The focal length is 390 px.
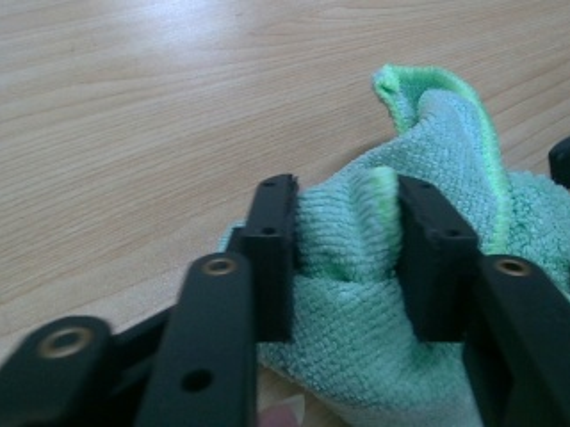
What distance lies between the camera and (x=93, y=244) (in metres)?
0.157

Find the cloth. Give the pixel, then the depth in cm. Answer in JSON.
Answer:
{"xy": [458, 152], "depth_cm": 11.3}

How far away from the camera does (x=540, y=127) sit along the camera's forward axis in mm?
194

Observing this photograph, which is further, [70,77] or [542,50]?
[542,50]

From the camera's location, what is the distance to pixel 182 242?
158 mm

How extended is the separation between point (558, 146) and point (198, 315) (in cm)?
14.8

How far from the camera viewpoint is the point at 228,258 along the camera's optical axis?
2.98 inches

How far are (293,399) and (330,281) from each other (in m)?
0.068

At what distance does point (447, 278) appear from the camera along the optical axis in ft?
0.234

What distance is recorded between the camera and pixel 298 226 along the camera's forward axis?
0.298ft

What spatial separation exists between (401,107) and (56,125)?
15.4 cm

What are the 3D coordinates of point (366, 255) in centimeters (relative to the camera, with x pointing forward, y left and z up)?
(8.4, -1.8, -0.9)

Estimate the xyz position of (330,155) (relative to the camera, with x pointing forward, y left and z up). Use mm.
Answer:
(180, -22, 27)

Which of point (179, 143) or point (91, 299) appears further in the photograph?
point (179, 143)

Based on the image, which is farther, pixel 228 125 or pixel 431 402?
pixel 228 125

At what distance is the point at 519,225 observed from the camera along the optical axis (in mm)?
114

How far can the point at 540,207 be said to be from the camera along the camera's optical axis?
11.6 cm

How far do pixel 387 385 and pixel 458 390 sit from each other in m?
0.016
